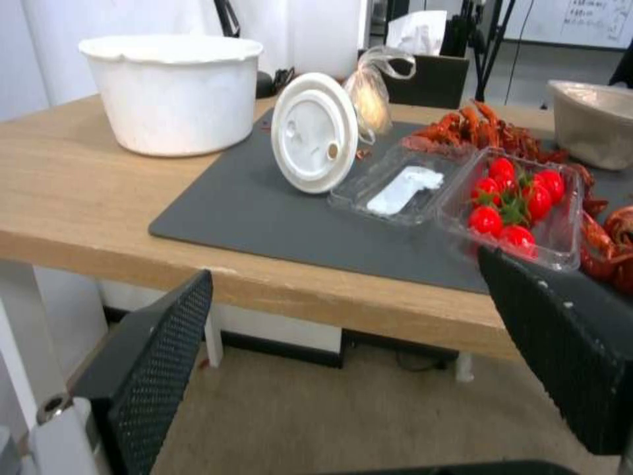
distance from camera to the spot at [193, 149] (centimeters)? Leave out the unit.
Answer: 40.7
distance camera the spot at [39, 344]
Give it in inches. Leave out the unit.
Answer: 20.0
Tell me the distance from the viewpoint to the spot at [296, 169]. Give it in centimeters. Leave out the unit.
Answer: 32.6
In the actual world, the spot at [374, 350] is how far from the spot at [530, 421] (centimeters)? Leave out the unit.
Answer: 55.1
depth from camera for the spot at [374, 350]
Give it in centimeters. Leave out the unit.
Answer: 127.4
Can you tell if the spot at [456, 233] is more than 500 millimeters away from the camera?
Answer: Nope.
